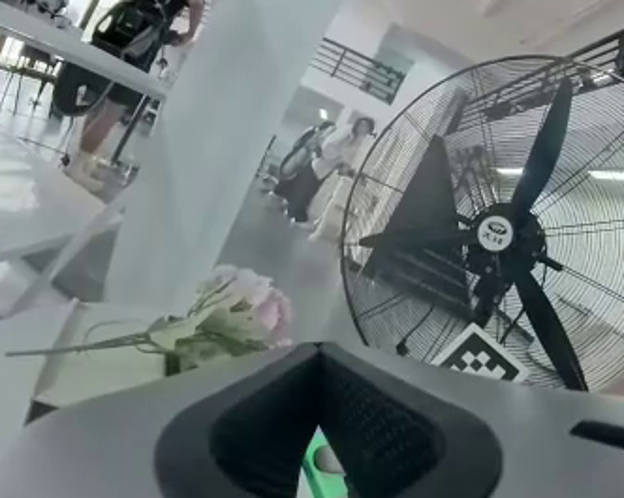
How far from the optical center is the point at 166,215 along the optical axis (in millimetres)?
629

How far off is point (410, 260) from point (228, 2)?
736 millimetres

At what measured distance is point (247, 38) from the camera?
0.512 m

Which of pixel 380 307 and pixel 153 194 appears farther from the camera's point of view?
pixel 380 307

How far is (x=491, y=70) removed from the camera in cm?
48.1

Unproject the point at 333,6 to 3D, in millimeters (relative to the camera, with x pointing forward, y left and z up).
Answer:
(593, -59, 648)

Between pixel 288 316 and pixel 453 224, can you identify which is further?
pixel 453 224

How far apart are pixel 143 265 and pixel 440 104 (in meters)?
0.832

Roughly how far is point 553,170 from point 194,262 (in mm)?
820

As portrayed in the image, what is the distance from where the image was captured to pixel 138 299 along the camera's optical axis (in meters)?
0.695

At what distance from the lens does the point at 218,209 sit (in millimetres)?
669

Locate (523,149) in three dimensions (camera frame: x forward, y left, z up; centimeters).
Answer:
(45.6, -41.8, 18.1)

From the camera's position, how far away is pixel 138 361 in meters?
0.276

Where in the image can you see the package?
(324,465)

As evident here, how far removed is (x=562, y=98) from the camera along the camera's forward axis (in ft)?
1.270

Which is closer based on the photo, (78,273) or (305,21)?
(305,21)

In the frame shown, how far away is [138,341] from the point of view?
0.266m

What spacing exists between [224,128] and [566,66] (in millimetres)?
736
